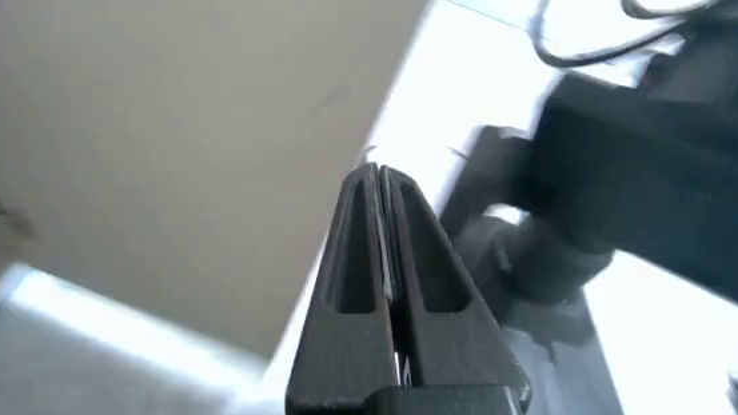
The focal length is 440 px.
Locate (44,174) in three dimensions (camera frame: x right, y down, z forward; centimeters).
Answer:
(-36.4, -3.7, 46.4)

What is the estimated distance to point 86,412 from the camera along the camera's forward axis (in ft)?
1.984

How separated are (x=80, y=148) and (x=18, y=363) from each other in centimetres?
39.2

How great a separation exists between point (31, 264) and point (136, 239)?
198 millimetres

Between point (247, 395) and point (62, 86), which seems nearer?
point (62, 86)

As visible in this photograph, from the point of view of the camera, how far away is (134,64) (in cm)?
36.6

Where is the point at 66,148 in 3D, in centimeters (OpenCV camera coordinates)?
(-32.0, -6.2, 43.8)

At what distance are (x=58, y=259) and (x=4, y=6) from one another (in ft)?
1.211

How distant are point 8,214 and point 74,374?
0.882 feet

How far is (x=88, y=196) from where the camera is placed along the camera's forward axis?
1.601 ft

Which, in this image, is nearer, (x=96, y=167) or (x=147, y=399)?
(x=96, y=167)

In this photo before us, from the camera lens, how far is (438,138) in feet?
4.045

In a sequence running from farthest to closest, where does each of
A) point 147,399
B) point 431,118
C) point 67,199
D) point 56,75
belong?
point 431,118 > point 147,399 > point 67,199 > point 56,75

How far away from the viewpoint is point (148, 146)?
16.87 inches

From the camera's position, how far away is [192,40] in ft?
1.129

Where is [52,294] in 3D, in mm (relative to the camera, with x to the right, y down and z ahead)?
(-516, 142, 677)

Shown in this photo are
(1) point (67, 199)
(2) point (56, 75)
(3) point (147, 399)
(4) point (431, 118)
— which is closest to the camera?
(2) point (56, 75)

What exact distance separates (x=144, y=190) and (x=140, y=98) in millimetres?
124

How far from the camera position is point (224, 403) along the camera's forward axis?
0.703 meters

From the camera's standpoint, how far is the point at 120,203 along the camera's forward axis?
1.618 ft

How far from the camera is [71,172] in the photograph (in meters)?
0.463

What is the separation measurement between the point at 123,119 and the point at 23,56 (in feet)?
0.306

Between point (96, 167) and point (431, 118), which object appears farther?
point (431, 118)
